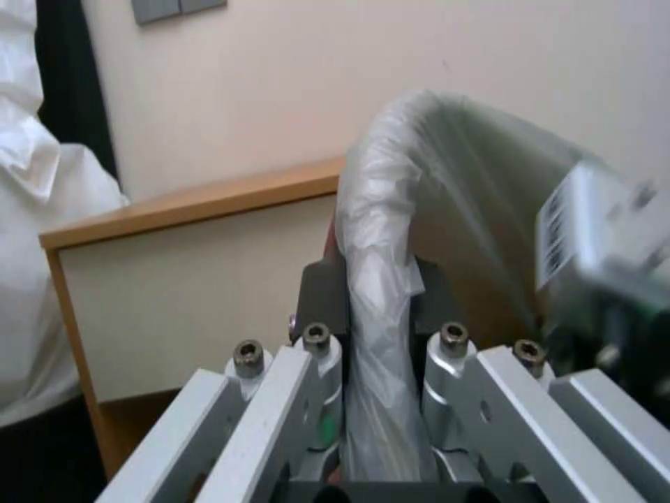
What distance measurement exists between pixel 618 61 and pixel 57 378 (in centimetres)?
100.6

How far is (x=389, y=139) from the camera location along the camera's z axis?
11.4 cm

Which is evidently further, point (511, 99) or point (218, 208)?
point (511, 99)

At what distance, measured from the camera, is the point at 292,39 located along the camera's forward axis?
636 mm

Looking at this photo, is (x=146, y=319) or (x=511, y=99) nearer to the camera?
(x=146, y=319)

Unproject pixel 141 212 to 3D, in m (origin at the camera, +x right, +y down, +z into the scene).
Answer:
(-0.209, -0.031, 0.365)

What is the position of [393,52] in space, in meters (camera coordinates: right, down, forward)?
(0.111, -0.281, 0.642)

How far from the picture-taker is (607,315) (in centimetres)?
10.8

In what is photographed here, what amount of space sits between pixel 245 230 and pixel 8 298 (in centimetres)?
28.1

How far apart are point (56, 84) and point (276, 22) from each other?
384 mm

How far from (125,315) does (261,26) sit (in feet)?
1.49

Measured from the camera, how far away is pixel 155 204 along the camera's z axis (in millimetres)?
442

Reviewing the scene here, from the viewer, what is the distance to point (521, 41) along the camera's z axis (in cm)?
64.2

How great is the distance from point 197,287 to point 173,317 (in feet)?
0.14

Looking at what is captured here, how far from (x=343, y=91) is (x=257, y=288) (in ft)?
1.29

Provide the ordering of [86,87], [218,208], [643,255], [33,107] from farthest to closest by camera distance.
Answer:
1. [86,87]
2. [33,107]
3. [218,208]
4. [643,255]

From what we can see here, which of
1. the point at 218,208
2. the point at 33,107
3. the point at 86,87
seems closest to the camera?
the point at 218,208

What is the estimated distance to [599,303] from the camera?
0.353 feet

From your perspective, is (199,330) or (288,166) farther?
(288,166)

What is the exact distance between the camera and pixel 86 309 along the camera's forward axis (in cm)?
38.2

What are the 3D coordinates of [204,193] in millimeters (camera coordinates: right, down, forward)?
(-172, -57, 450)

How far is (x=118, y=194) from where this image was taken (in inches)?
25.03

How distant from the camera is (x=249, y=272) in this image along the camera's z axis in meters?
0.38
